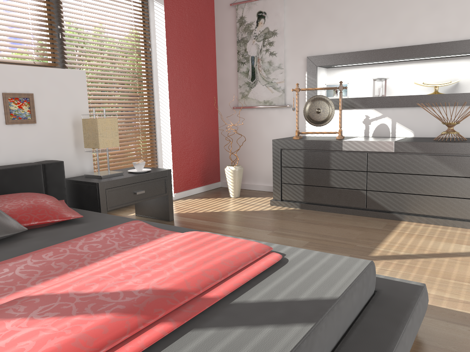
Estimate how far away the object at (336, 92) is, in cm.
394.8
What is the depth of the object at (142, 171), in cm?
316.4
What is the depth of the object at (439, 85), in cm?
348.1
